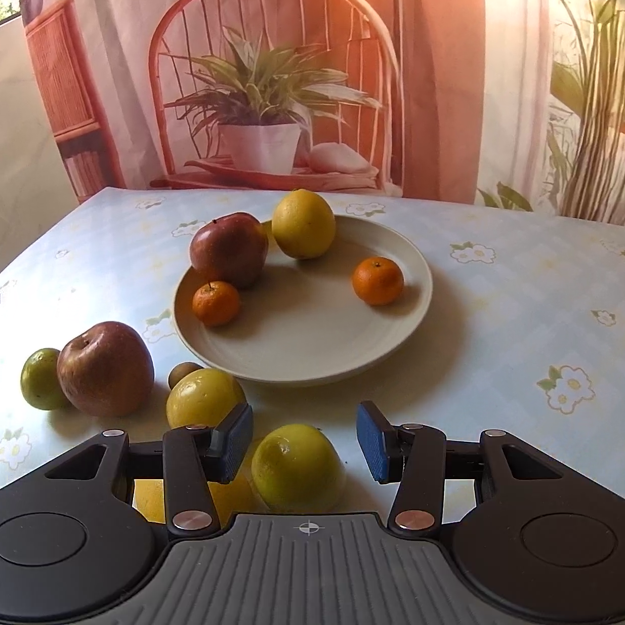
Input: Express the location of the red apple relative to the camera as a 3D vector in inches, with the axes being x right, y up, z backward.
Output: (-2.2, 2.2, -10.9)
Input: Using the camera axes x right, y up, z backward, what are the x, y, z coordinates of the lemon in inches?
Output: (0.0, 3.1, -11.8)
